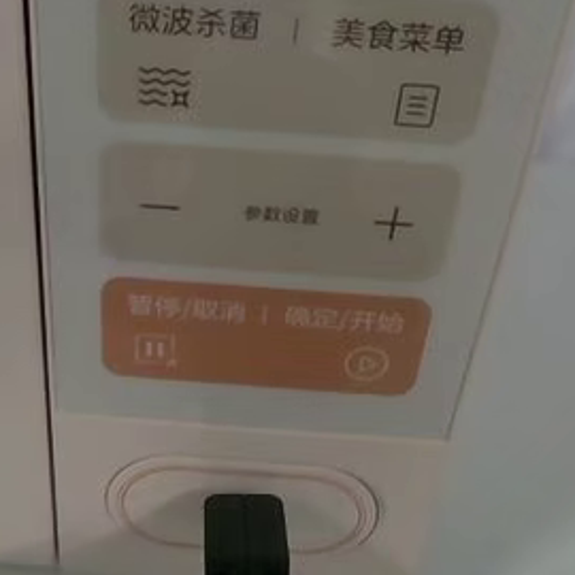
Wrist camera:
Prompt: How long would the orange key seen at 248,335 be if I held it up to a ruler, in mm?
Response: 59 millimeters

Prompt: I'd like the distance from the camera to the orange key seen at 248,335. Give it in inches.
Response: 6.0 inches

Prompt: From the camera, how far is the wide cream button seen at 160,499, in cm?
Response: 17.8 centimeters

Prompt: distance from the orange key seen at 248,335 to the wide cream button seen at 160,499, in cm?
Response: 4.9 centimeters

